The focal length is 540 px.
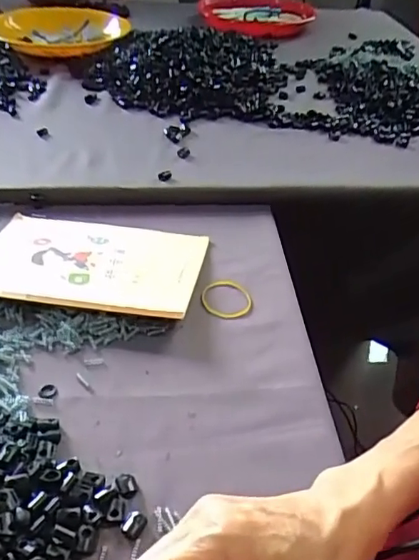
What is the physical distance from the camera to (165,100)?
2.684 feet

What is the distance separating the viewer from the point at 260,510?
0.792ft

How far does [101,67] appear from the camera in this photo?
0.90 m

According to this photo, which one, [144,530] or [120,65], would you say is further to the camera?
[120,65]

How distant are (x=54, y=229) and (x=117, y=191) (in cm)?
8.7

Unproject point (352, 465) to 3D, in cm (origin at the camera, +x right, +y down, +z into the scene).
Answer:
(7.9, 10.3, 29.4)

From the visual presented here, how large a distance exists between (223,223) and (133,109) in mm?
303

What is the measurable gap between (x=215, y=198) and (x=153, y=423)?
0.32 metres

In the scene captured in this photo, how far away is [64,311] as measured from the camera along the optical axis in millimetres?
470

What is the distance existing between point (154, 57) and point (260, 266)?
1.567 feet

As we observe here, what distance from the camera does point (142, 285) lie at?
0.50 meters

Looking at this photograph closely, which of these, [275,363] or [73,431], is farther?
[275,363]

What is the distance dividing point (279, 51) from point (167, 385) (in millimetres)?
852

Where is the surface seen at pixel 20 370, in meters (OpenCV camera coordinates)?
(-0.149, 0.071, 0.428)

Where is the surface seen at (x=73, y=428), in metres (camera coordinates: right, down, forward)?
(-0.097, 0.106, 0.386)

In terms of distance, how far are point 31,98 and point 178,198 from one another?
361 millimetres

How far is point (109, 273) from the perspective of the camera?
51.0 centimetres

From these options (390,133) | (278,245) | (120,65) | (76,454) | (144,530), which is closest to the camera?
(144,530)

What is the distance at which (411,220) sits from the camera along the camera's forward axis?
0.66 m

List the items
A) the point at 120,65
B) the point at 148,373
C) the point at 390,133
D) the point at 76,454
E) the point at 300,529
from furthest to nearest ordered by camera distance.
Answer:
the point at 120,65 > the point at 390,133 > the point at 148,373 > the point at 76,454 > the point at 300,529

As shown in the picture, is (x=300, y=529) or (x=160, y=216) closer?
(x=300, y=529)

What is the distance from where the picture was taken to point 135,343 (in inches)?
18.00

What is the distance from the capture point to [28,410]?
15.49 inches
